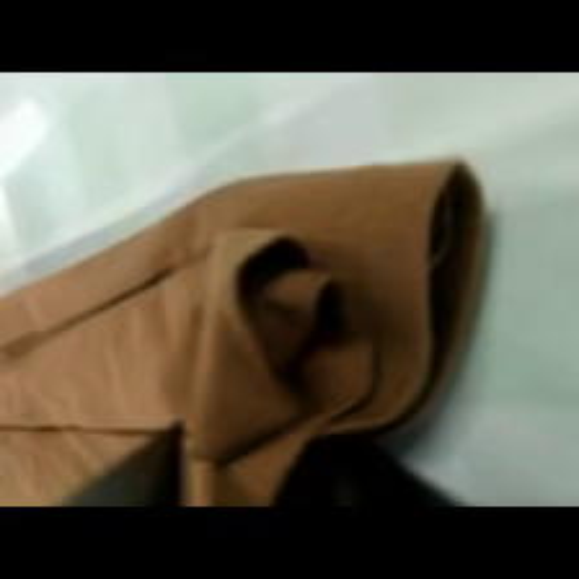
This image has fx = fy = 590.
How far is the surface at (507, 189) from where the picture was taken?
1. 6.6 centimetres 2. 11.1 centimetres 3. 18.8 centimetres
2. 11.1 centimetres
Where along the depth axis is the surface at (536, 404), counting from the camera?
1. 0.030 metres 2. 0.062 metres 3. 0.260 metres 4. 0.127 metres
4. 0.127 metres
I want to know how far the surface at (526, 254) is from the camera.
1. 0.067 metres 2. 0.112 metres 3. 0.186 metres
2. 0.112 metres
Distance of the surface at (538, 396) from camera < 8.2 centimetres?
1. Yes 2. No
2. No
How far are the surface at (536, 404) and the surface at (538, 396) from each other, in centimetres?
0.2 centimetres
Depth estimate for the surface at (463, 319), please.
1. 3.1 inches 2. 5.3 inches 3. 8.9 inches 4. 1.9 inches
2. 5.3 inches
